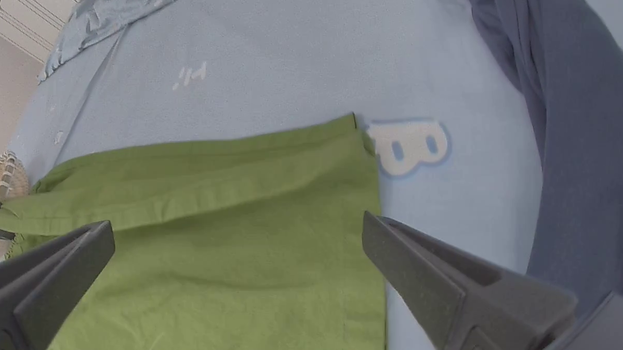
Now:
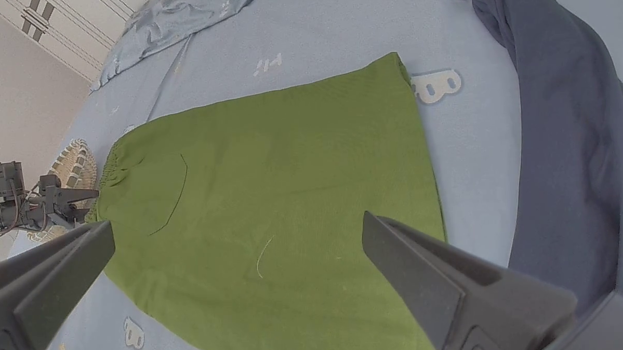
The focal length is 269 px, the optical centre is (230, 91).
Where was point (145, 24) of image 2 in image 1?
[85, 11]
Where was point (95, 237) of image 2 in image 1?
on the gripper
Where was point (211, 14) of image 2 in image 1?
[147, 1]
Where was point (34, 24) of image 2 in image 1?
out of view
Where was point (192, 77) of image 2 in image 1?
[118, 80]
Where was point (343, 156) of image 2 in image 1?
[258, 239]
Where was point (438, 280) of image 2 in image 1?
on the gripper
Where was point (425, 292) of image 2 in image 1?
on the gripper
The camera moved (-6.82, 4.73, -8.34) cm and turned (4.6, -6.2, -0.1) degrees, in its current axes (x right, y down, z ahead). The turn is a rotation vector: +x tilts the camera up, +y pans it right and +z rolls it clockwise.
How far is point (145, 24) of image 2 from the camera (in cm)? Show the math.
In image 1: (85, 11)
Lens distortion: too large to triangulate
Estimated depth: about 92.5 cm
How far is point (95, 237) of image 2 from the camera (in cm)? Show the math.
In image 1: it moves with the camera, so can't triangulate
Estimated depth: about 7.9 cm
